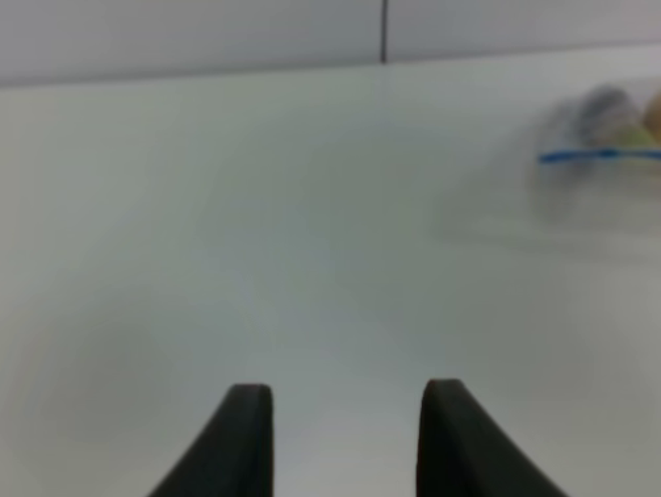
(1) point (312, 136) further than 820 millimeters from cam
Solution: No
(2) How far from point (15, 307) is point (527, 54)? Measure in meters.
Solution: 0.48 meters
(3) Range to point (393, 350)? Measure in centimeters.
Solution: 48 centimeters
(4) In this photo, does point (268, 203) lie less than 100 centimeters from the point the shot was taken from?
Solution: Yes
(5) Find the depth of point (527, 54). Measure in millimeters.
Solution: 723 millimeters
